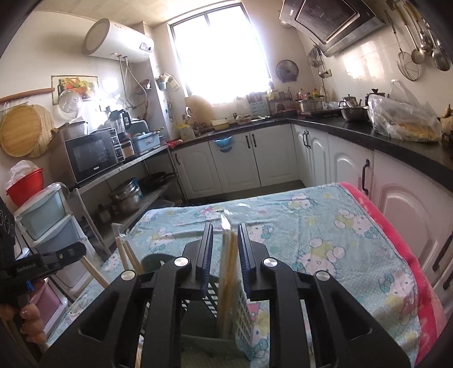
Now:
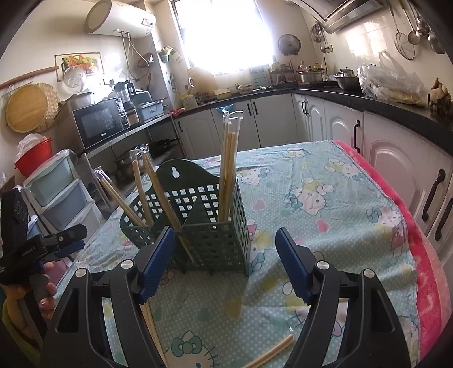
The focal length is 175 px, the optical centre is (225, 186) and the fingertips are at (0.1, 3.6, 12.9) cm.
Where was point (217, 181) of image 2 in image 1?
[213, 281]
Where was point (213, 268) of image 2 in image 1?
[213, 352]
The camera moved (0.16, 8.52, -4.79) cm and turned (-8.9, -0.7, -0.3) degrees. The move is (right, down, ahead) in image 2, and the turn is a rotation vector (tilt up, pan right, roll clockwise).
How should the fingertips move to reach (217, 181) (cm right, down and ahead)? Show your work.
Match in image 1: (213, 281)
Lens distortion: too large to triangulate
Estimated depth ≈ 24.0 cm
Right of the camera = (x − centre x) × depth ÷ focal length = (217 − 225) × 24.0 ÷ 175 = -1.1 cm
Down from the camera = (y − centre y) × depth ÷ focal length = (181 − 186) × 24.0 ÷ 175 = -0.7 cm
From the fingertips = (right, down, depth) − fingertips = (-1.1, -0.7, 24.0) − (0.1, 3.6, 12.9) = (-1.2, -4.3, 11.1) cm
Is that point where the fingertips would close? no
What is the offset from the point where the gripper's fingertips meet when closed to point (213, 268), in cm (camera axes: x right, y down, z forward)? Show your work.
Match in image 1: (213, 352)
Lens distortion: too large to triangulate
Estimated depth ≈ 24.2 cm
Right of the camera ≈ -1.7 cm
Down from the camera ≈ 12.3 cm
From the fingertips = (right, down, depth) − fingertips = (-1.7, 12.3, 24.2) − (0.1, 3.6, 12.9) = (-1.8, 8.7, 11.3) cm
Is that point where the fingertips would close? no
